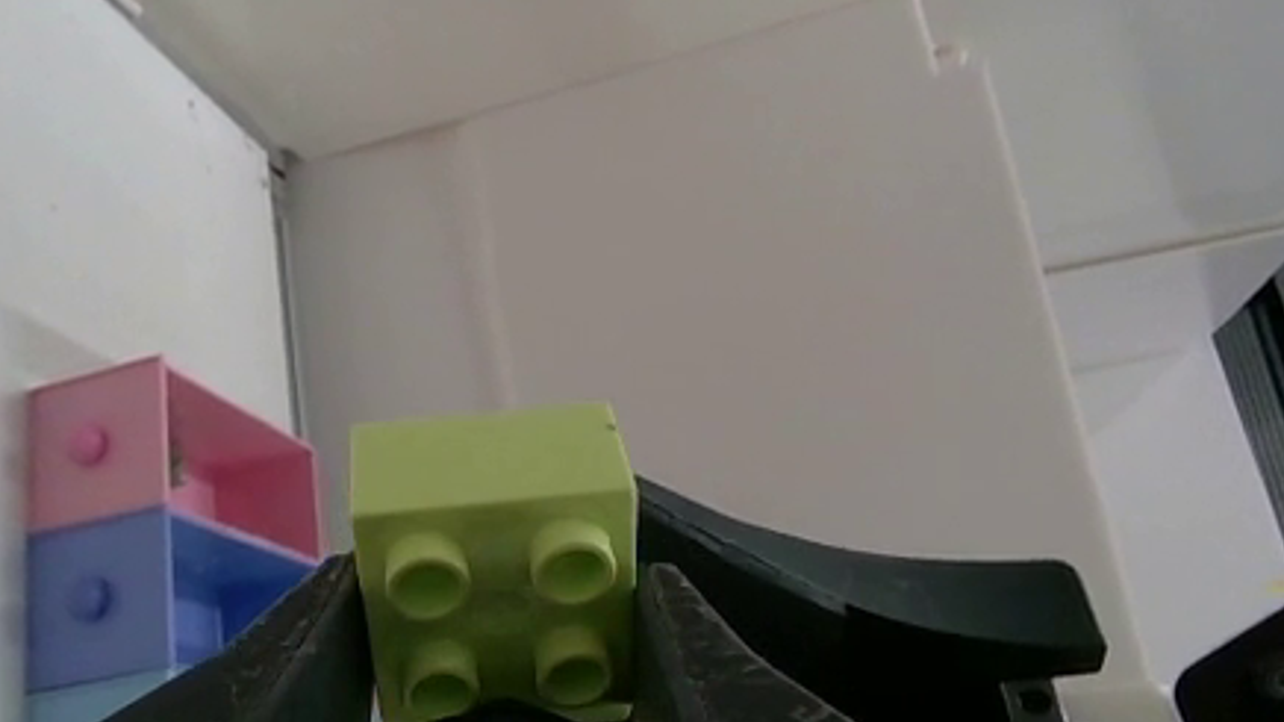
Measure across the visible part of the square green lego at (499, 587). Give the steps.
Physical span ~ 3.4 cm
Opposite edges: (486, 418), (509, 697)
Span in the image = sqrt((509 - 486)**2 + (697 - 418)**2) = 280 px
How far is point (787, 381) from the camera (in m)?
0.850
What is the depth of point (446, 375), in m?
0.916
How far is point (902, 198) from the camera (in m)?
0.858
